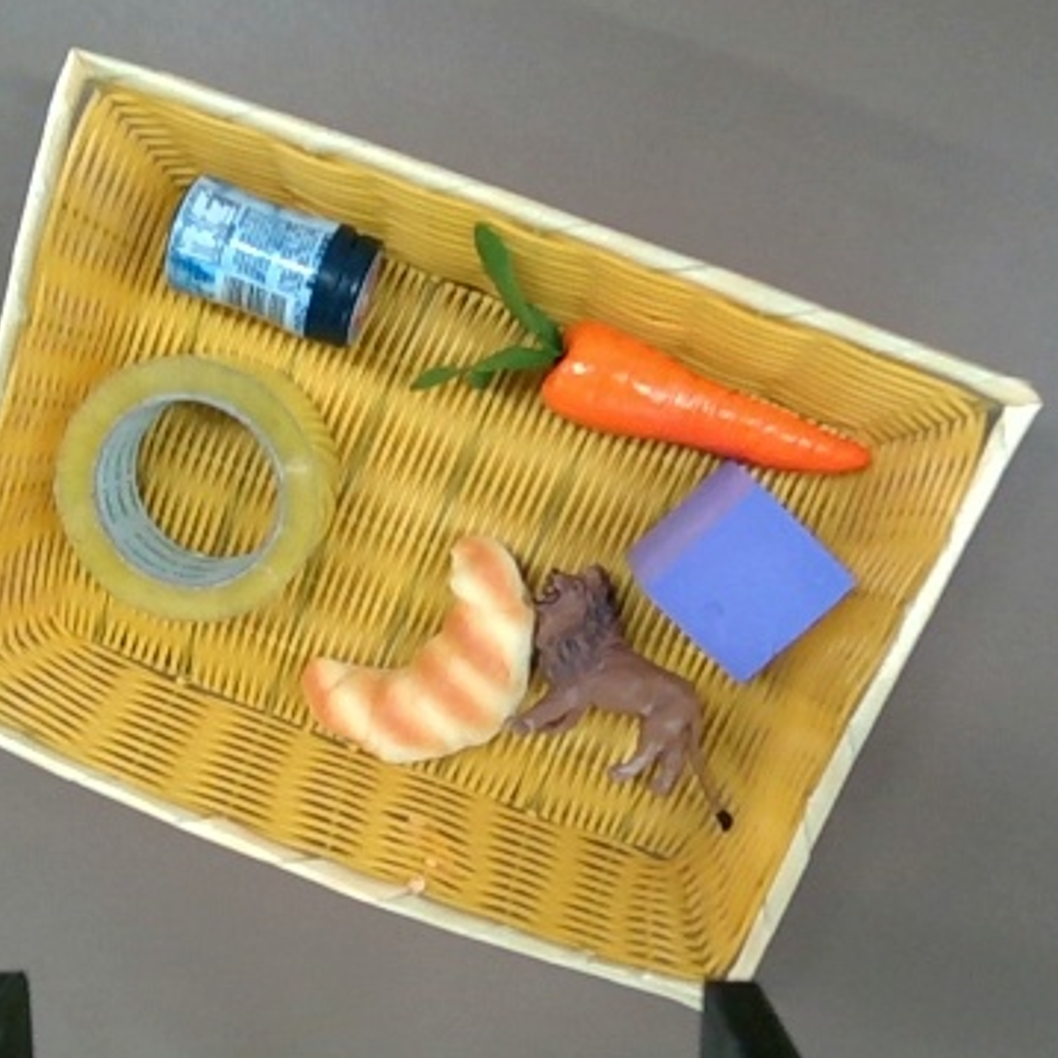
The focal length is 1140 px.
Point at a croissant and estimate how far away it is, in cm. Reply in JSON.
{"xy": [449, 702], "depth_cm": 49.6}
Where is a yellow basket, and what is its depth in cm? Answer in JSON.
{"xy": [508, 844], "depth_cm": 52.6}
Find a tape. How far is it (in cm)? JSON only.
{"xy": [145, 570], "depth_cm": 48.4}
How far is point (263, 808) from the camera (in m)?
0.506
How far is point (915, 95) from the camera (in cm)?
46.3
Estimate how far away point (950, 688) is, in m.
0.516
